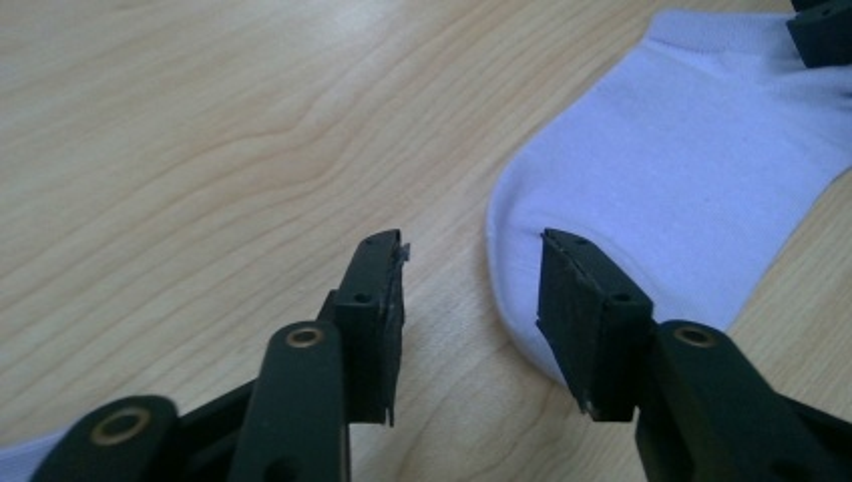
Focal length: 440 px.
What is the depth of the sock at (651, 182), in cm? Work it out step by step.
Physical span: about 8.4 cm
Opposite edges: (563, 113), (764, 271)
Span in the image = sqrt((764 - 563)^2 + (271 - 113)^2) = 256 px
Distance = focal length * physical span / span in the image = 440 * 8.4 / 256 = 14.4 cm
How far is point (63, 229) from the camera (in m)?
0.14
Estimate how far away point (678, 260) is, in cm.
13.5
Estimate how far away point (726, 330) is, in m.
0.13
